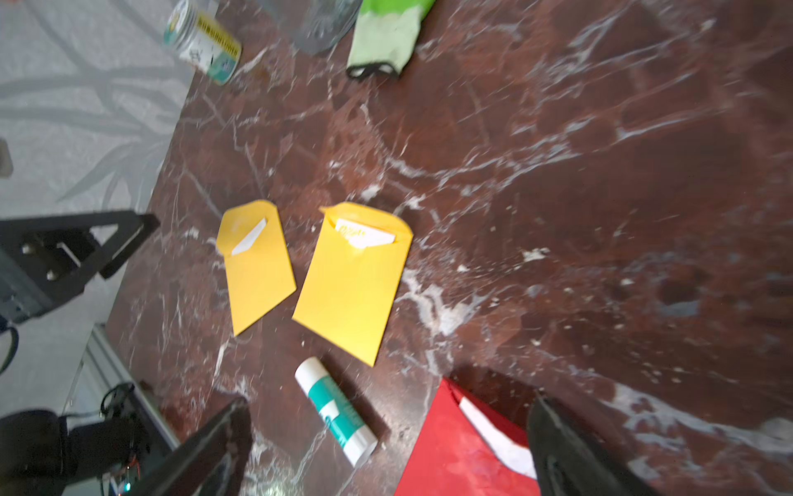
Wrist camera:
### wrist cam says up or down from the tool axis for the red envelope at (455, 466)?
down

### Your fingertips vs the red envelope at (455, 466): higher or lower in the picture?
higher

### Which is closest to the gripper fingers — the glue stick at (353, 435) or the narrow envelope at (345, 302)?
the glue stick

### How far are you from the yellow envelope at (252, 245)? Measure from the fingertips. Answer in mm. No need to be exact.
approx. 318 millimeters

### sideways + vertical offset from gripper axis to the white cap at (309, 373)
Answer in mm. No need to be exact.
left by 70 millimeters; down by 114 millimeters

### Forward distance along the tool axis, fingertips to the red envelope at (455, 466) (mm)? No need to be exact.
approx. 46 millimeters

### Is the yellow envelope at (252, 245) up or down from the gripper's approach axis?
down

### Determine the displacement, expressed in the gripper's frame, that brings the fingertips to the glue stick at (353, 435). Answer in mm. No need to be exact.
left by 27 millimeters; down by 127 millimeters; forward by 70 millimeters

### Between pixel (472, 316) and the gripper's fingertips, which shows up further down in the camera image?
the gripper's fingertips

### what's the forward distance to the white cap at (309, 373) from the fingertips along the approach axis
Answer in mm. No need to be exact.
approx. 113 millimeters

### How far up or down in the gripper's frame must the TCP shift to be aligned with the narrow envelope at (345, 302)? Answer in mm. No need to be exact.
down by 73 millimeters

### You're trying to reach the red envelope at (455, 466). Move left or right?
right

